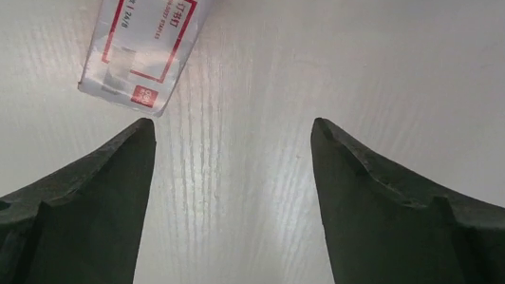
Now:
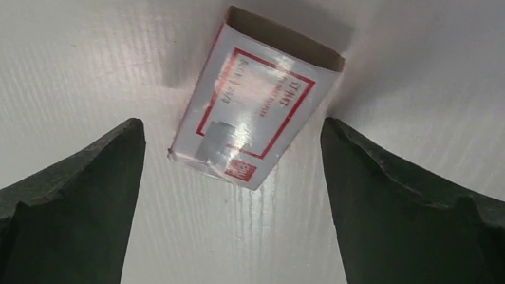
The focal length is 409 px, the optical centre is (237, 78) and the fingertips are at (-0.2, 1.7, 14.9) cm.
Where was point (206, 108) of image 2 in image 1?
[108, 35]
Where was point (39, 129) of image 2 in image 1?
out of view
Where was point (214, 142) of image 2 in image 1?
[118, 68]
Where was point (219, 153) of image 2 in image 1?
[124, 80]
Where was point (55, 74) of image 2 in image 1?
out of view
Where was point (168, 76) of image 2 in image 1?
[71, 6]
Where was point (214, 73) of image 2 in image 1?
[112, 1]
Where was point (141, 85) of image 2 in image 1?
[49, 21]
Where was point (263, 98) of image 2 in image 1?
[156, 20]
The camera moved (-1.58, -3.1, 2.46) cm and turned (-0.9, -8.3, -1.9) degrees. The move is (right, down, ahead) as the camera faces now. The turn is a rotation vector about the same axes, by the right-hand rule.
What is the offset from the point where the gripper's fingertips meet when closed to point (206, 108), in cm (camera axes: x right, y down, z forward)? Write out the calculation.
In image 1: (108, 35)
Lens distortion: small
With the camera's turn undone = (108, 35) rotated by (0.9, 8.3, 1.9) degrees = (172, 27)
Shift in y = 27 - 108 = -81 px
Pixels from centre = 27 - 78 = -51 px
Depth = (focal length * move down - pixels from centre * move ahead) / shift = (409 * (-3.1) - (-51) * 2.46) / (-81) = (-1267.9 - (-125.46)) / (-81) = -1142.44 / (-81) = 14.1 cm
Right of the camera = (x - centre x) * depth / focal length = (206 - 237) * 14.1 / 409 = -1.1 cm
Down from the camera = (y - centre y) * depth / focal length = (108 - 78) * 14.1 / 409 = 1.0 cm
From the fingertips = (right, down, depth) - fingertips = (-1.1, 1.0, 14.1) - (-0.2, 1.7, 14.9) = (-0.9, -0.7, -0.8) cm
Would closing now pinch that exact spot? maybe
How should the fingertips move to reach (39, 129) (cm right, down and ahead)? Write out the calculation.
In image 1: out of view, so can't triangulate
Depth by eye ≈ 18.9 cm
Right of the camera = (x - centre x) * depth / focal length = (39 - 237) * 18.9 / 409 = -9.1 cm
Down from the camera = (y - centre y) * depth / focal length = (129 - 78) * 18.9 / 409 = 2.4 cm
From the fingertips = (right, down, depth) - fingertips = (-9.1, 2.4, 18.9) - (-0.2, 1.7, 14.9) = (-8.9, 0.7, 4.0) cm
Would closing now pinch that exact spot? no
